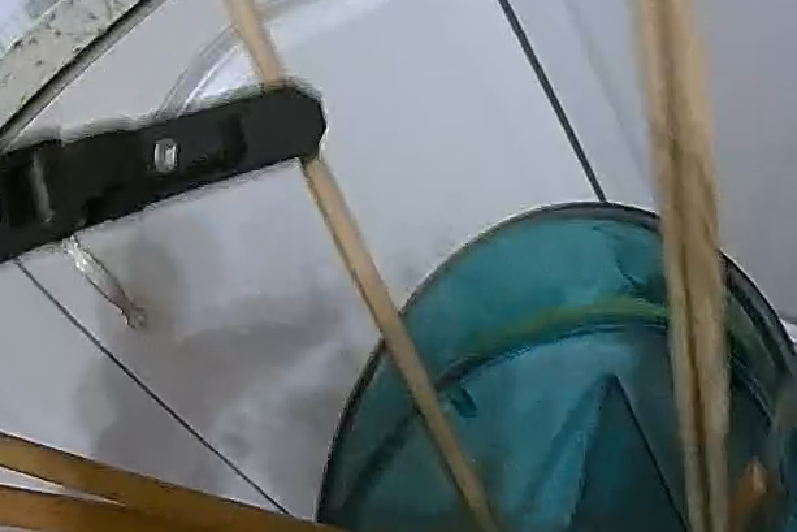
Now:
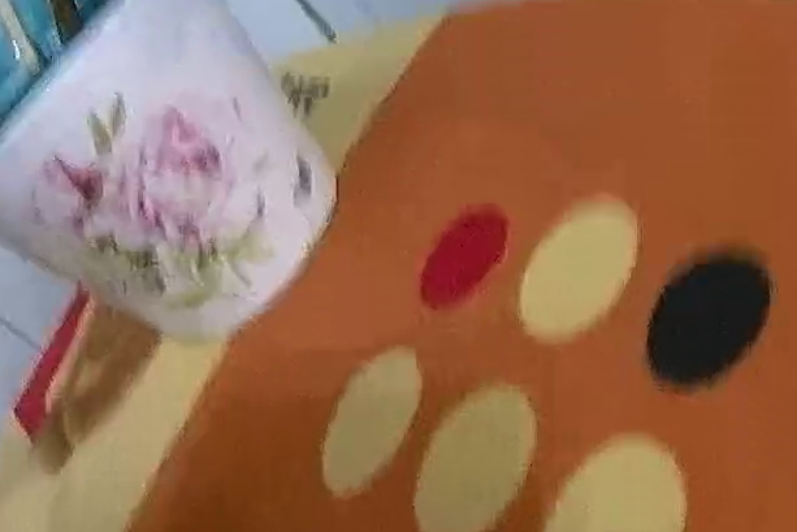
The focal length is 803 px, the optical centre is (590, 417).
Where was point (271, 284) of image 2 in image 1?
out of view
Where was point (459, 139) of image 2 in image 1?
out of view
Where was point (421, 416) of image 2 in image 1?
out of view
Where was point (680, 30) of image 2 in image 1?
out of view
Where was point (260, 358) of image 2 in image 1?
out of view
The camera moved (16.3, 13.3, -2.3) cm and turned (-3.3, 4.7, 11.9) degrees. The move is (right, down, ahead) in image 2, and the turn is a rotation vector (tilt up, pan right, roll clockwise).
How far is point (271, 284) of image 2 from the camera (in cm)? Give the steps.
Same point in image 1: out of view, so can't triangulate
Depth by eye ≈ 25.5 cm
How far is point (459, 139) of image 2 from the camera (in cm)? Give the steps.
Same point in image 1: out of view, so can't triangulate
Depth by eye ≈ 25.5 cm
